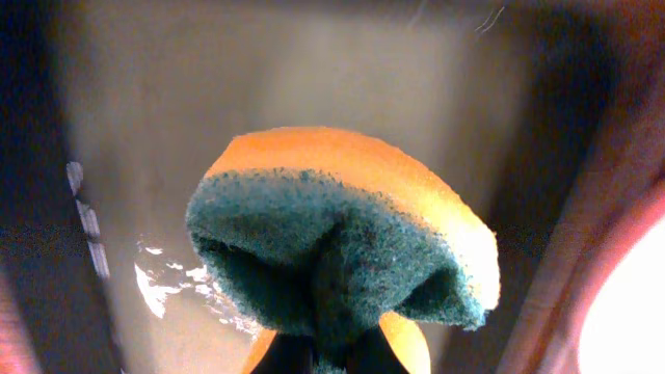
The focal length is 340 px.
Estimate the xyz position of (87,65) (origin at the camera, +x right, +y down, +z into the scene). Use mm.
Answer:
(-86, -43, 117)

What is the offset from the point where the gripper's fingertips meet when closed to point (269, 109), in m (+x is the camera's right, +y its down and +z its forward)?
(-0.023, -0.063, 0.032)

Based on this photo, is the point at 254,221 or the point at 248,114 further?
the point at 248,114

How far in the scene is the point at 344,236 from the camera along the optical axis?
0.222 ft

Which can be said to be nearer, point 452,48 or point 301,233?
point 301,233

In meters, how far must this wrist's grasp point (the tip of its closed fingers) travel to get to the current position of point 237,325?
0.097

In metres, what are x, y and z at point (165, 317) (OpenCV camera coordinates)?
(-0.084, 0.064, 0.166)

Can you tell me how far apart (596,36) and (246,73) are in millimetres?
128

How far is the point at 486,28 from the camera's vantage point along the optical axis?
0.119 m

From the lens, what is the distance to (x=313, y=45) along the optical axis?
11.8 cm

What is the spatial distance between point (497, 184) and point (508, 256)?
40 mm

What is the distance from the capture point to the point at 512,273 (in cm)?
16.5

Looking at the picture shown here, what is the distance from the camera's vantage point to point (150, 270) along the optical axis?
0.154 meters

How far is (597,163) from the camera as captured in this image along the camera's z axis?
14.2cm

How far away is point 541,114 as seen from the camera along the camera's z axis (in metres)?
0.133

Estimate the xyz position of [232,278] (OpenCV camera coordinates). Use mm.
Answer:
(-24, 21, 78)

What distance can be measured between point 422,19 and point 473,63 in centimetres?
2.5

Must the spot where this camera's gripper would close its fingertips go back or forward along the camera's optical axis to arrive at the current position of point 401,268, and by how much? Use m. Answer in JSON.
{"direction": "back", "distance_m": 0.026}

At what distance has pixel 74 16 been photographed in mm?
111

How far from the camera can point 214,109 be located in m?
0.126

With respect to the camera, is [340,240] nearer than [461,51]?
Yes

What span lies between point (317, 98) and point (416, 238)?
77 mm

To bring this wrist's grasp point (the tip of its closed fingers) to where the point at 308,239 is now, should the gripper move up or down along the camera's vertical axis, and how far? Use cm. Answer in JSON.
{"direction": "up", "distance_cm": 2.3}

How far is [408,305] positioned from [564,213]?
111 mm
